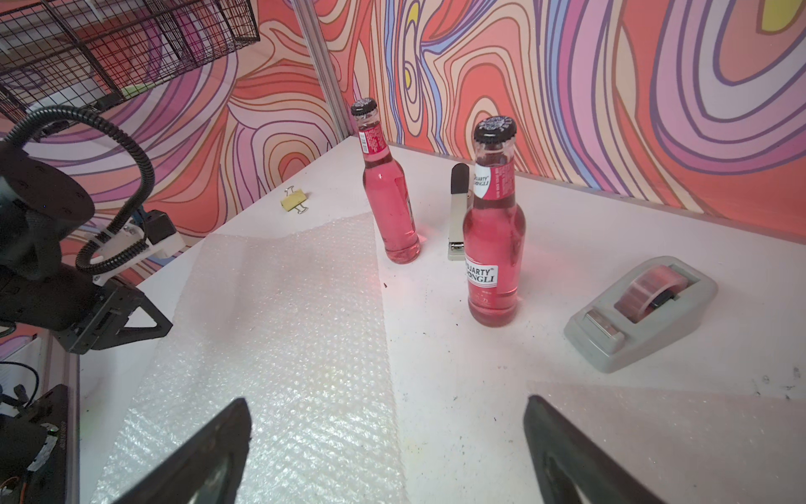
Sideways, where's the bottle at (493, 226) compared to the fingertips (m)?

right: 0.084

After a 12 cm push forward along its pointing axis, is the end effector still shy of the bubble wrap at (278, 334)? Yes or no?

Yes.

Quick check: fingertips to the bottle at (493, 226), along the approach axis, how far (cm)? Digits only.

15.8

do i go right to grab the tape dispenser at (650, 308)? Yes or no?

Yes.

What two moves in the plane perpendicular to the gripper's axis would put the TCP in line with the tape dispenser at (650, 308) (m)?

right: 0.243; down: 0.076

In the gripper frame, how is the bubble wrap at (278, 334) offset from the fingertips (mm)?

left: 159; down: 183; forward: 239

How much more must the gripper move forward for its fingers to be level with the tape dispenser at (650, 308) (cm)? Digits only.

15.5

